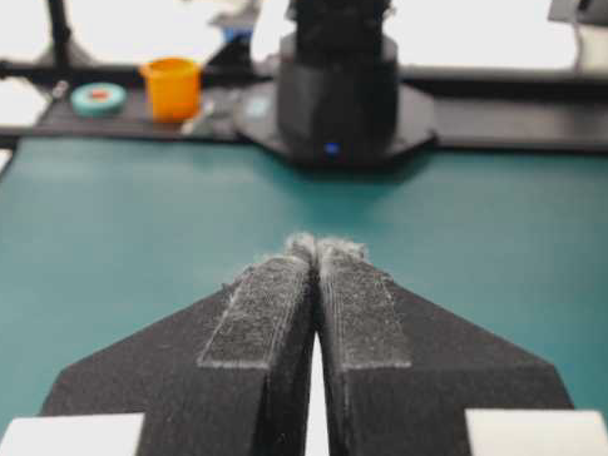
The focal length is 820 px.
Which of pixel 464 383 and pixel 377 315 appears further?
pixel 377 315

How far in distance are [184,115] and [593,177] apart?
0.413 m

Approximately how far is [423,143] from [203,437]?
0.720m

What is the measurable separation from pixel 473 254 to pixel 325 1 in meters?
0.251

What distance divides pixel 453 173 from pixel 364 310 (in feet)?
2.231

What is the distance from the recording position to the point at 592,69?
93.1 cm

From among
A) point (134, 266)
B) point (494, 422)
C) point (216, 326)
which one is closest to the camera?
point (494, 422)

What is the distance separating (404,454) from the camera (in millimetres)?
77

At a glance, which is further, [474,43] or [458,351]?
[474,43]

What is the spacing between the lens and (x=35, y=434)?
0.262 ft

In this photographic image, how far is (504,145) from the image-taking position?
815 mm

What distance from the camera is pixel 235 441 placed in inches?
3.07

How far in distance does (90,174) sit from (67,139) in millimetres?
87

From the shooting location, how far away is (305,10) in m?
0.716

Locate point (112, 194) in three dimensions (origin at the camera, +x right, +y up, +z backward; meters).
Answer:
(-0.170, 0.029, -0.731)

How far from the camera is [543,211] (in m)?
0.724

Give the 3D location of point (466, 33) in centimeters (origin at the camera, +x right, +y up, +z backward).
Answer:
(21.9, 26.2, -109.3)

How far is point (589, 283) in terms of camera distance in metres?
0.631

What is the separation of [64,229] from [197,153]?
170 mm

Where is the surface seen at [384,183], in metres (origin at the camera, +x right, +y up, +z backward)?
(0.074, 0.041, -0.756)

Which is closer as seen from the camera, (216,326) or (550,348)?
(216,326)

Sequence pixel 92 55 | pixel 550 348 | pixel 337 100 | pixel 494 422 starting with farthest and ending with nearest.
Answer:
pixel 92 55
pixel 337 100
pixel 550 348
pixel 494 422

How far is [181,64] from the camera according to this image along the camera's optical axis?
2.860ft
